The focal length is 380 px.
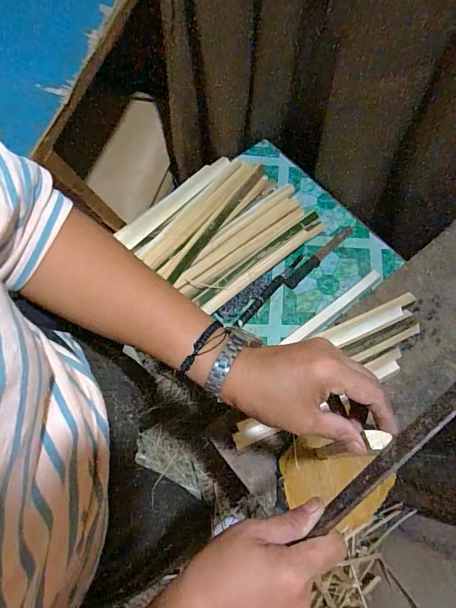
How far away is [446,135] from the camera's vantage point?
0.675m

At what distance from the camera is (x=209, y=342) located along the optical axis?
298 millimetres

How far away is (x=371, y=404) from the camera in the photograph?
27.5 cm

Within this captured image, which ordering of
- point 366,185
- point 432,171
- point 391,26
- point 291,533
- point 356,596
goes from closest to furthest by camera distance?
1. point 291,533
2. point 391,26
3. point 356,596
4. point 432,171
5. point 366,185

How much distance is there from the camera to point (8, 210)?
0.875 ft

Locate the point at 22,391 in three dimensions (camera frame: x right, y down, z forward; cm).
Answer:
(-11.3, 4.8, 21.1)

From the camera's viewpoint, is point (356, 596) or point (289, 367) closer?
point (289, 367)

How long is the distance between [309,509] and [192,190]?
0.562 meters

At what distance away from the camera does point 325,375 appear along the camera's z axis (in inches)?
10.47

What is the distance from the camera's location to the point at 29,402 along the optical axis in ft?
0.717

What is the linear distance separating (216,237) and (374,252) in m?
0.301

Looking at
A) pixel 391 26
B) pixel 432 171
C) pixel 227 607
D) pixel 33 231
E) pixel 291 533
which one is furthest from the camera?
pixel 432 171

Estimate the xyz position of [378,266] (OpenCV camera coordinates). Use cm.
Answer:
(27.6, -6.9, 69.8)

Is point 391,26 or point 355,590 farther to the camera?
point 355,590

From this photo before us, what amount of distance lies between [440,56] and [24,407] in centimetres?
70.3

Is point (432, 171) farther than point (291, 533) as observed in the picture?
Yes

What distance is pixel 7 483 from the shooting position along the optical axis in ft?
0.643

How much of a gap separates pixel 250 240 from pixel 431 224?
410 millimetres

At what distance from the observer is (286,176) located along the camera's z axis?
0.787 metres

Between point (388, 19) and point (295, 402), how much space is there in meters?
0.580

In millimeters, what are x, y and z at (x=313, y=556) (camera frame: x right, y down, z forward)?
(56, 165, 244)

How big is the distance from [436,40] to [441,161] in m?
0.219

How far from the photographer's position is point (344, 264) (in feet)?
2.310
